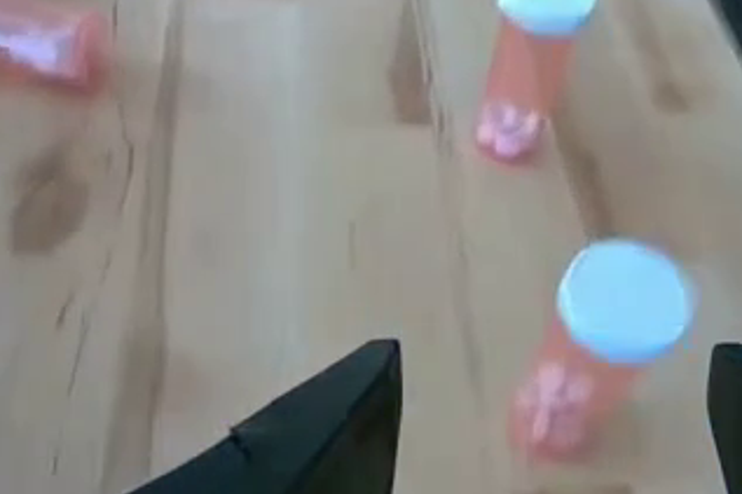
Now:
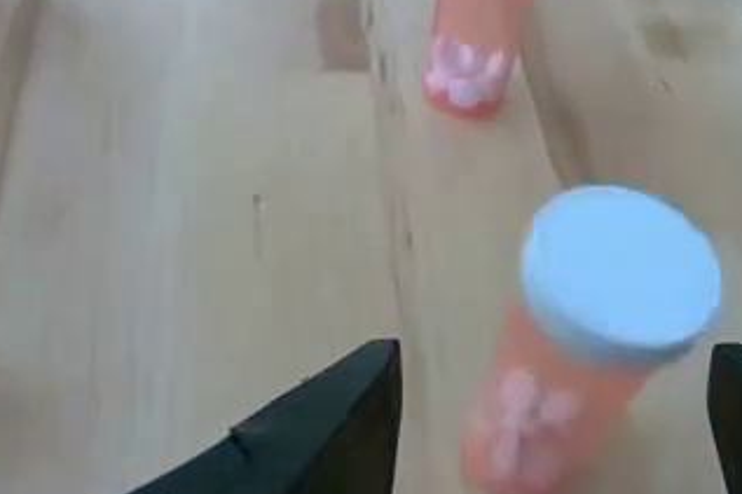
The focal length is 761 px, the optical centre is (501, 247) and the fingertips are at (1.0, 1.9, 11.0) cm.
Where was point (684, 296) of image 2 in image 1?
[665, 314]
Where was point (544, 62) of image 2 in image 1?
[569, 119]
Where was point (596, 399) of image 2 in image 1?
[606, 384]
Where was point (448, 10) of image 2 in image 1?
[497, 83]
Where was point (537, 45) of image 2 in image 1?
[564, 107]
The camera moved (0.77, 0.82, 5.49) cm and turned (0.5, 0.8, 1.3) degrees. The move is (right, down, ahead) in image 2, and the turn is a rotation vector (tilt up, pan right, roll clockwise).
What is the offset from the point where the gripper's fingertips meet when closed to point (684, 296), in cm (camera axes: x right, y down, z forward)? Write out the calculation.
Match in image 1: (665, 314)
Lens distortion: small
Corrected for the turn = (665, 314) rotated by (-0.5, -0.8, -1.3) degrees = (656, 317)
Disparity in x = 656 − 684 = -28 px
Pixels from centre = 656 − 501 = 155 px
Depth = (focal length × move right − pixels from centre × move ahead) / disparity = (761 × 0.77 − 155 × 5.49) / (-28) = (585.97 − 850.95) / (-28) = -264.98 / (-28) = 9.5 cm
Right of the camera = (x − centre x) × depth / focal length = (684 − 501) × 9.5 / 761 = 2.3 cm
Down from the camera = (y − centre y) × depth / focal length = (296 − 247) × 9.5 / 761 = 0.6 cm
Offset = (right, down, depth) − fingertips = (2.3, 0.6, 9.5) − (1.0, 1.9, 11.0) = (1.3, -1.3, -1.5) cm
Is that point where the fingertips would close? maybe
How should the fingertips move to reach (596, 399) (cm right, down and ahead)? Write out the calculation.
Match in image 1: (606, 384)
Lens distortion: small, but the shift is too small to rely on once the turn is undone
Depth ≈ 11.1 cm
Right of the camera = (x − centre x) × depth / focal length = (596 − 501) × 11.1 / 761 = 1.4 cm
Down from the camera = (y − centre y) × depth / focal length = (399 − 247) × 11.1 / 761 = 2.2 cm
Offset = (right, down, depth) − fingertips = (1.4, 2.2, 11.1) − (1.0, 1.9, 11.0) = (0.4, 0.3, 0.1) cm
Is that point where the fingertips would close? yes
